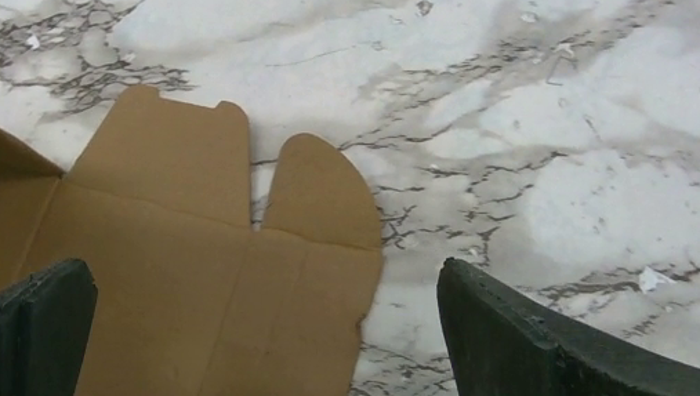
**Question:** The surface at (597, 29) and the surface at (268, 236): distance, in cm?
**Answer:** I get 14.9 centimetres.

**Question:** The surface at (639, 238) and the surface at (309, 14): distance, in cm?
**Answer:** I get 15.5 centimetres.

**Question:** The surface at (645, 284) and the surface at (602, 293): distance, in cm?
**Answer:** I get 1.4 centimetres.

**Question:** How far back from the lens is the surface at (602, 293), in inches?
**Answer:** Maybe 8.2 inches.

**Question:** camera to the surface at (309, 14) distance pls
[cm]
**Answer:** Roughly 25.9 centimetres from the viewpoint.

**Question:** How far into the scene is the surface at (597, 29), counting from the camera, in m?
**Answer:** Maybe 0.240 metres.

